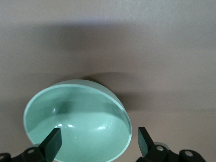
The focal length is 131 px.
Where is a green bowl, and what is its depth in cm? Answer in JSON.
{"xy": [77, 122], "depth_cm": 21.5}
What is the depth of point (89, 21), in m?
0.16
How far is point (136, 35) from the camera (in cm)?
16.4
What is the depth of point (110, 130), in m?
0.21
